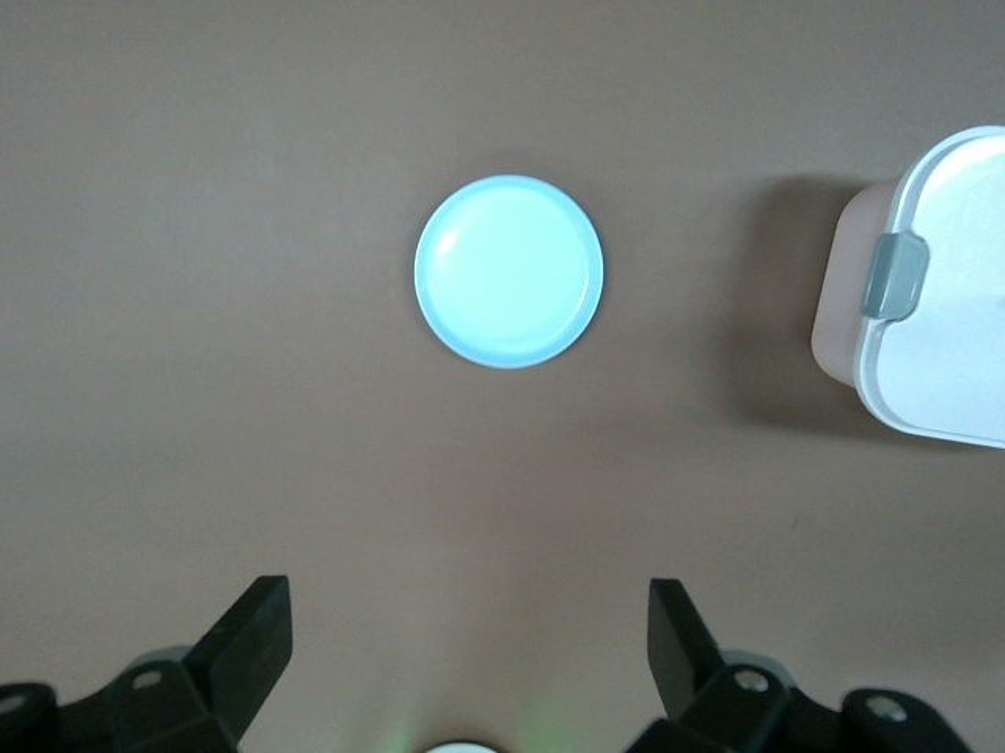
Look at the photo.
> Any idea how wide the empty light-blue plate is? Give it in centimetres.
19 centimeters.
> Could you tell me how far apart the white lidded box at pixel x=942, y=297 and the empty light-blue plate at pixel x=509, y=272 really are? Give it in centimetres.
37 centimeters.
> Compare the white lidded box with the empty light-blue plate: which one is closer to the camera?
The white lidded box.
